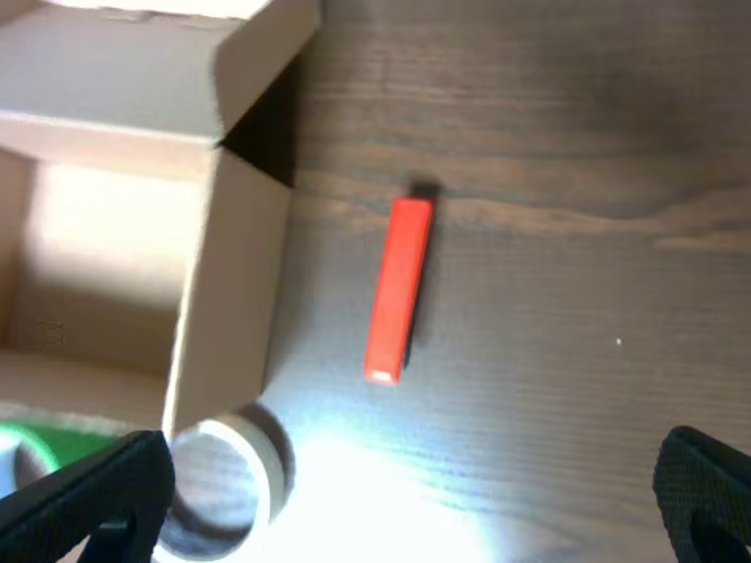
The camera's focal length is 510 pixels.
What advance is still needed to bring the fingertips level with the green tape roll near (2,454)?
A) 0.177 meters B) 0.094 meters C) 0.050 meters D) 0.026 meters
A
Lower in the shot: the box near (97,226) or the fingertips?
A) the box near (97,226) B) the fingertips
B
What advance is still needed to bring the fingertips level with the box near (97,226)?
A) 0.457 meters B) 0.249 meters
B
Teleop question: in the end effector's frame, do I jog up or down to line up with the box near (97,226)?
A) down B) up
A
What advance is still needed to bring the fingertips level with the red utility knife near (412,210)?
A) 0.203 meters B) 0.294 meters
A
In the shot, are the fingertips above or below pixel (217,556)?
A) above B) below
A
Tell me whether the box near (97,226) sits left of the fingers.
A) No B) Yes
B
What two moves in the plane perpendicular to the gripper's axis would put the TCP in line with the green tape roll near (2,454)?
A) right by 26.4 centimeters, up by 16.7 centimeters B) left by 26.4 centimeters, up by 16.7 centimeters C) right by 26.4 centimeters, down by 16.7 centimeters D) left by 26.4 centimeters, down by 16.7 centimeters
D
